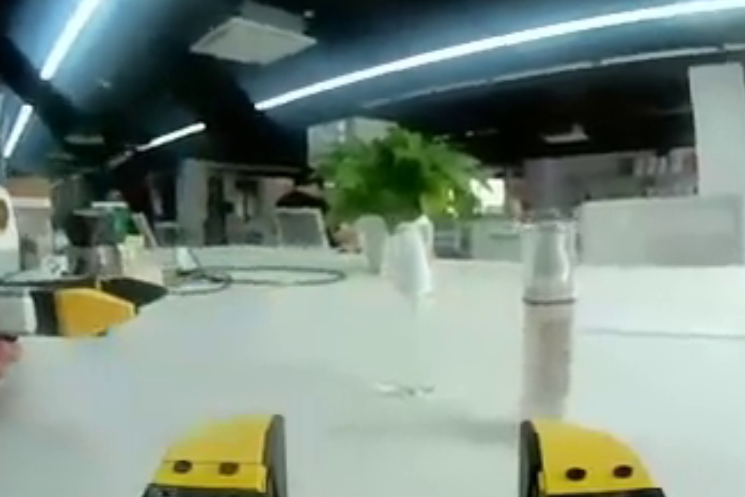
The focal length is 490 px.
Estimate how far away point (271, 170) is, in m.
5.388
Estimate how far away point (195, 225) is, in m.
5.288
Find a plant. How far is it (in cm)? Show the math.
Position in the image: (404, 175)
Edges: (326, 184), (476, 165)
Span in pixels = sqrt((476 - 326)^2 + (184 - 165)^2) = 151 px
True span: about 31.6 cm
Distance = focal length * true span / span in pixels = 490 * 31.6 / 151 = 102.5 cm
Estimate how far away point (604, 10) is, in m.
3.615
